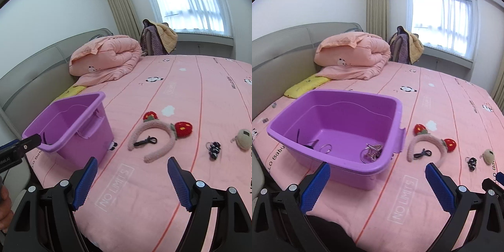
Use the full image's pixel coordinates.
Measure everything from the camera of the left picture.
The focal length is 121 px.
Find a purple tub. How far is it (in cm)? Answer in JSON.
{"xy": [100, 97], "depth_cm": 33.9}
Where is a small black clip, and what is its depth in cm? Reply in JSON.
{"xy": [144, 142], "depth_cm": 39.4}
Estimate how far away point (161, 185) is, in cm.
28.8
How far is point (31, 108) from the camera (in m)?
0.848
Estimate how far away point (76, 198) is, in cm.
6.5
